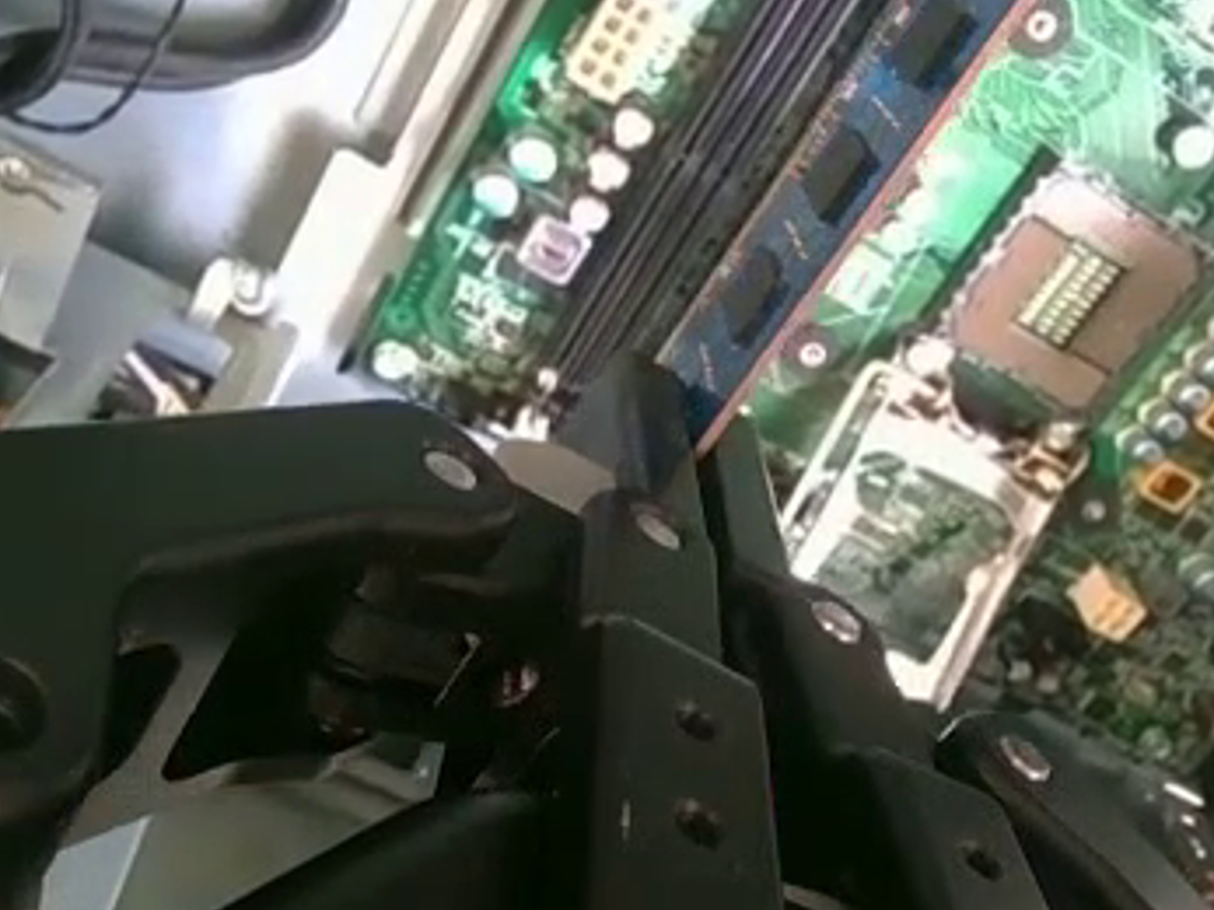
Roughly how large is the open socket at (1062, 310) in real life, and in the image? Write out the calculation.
Actual size ≈ 4.0 cm
Endpoints: (1017, 376), (1134, 207)
Size in the image = √((1134 − 1017)² + (376 − 207)²) = 206 px
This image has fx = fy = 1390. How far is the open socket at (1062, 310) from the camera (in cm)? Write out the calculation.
Distance from the camera = focal length × actual size / size in the image = 1390 × 4.0 / 206 = 27.0 cm
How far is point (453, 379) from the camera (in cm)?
28.4
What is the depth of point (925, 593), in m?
0.311
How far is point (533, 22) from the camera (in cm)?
25.1
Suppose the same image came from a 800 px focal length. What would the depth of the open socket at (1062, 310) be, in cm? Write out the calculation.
Distance from the camera = focal length × actual size / size in the image = 800 × 4.0 / 206 = 15.5 cm
